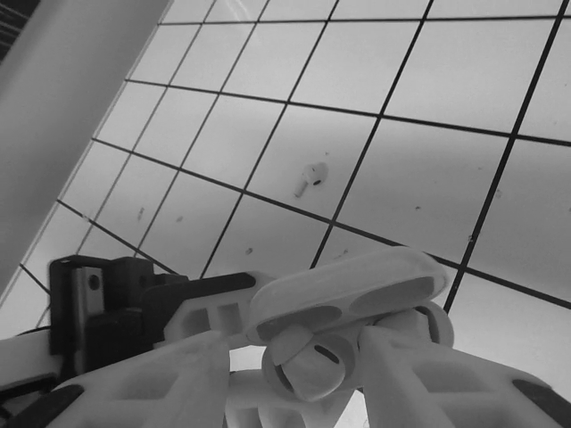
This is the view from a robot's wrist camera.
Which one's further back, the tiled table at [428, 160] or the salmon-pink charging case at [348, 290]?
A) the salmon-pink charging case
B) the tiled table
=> B)
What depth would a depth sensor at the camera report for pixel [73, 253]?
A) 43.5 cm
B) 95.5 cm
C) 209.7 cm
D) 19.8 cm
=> A)
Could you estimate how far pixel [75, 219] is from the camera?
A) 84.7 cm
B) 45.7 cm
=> B)
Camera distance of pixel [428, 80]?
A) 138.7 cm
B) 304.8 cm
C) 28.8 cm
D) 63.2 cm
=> C)
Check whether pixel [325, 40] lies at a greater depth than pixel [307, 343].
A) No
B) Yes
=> B)
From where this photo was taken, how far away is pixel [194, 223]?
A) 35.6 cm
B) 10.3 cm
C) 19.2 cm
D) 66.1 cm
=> A)
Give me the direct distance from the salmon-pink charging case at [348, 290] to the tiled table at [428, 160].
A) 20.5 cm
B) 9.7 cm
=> A)
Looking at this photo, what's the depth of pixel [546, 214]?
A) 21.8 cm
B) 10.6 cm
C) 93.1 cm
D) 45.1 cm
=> A)
